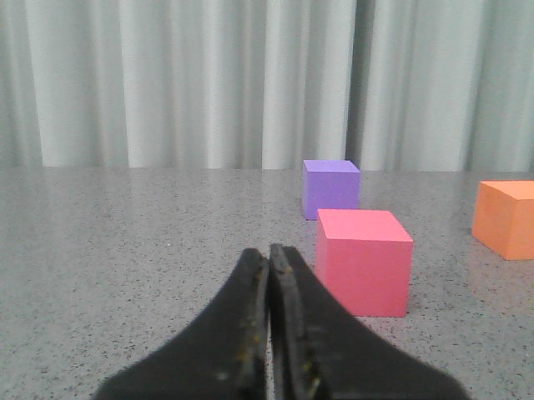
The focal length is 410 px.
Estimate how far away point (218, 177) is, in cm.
65.8
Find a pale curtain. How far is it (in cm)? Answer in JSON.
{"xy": [193, 83], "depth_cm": 68.7}
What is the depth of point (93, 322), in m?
0.28
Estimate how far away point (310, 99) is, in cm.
70.2
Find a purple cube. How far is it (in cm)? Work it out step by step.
Position in the image: (331, 188)
Endpoints: (303, 190), (360, 190)
Span in pixels = 360 - 303 = 57 px
Real span ≈ 6.5 cm
Distance = focal length * real span / span in pixels = 410 * 6.5 / 57 = 46.8 cm
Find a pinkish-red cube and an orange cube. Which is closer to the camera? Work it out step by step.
Pinkish-red cube: pixel (365, 262), depth ≈ 28.5 cm
Orange cube: pixel (505, 218), depth ≈ 39.0 cm
Depths: 28.5 < 39.0
Closer: pinkish-red cube
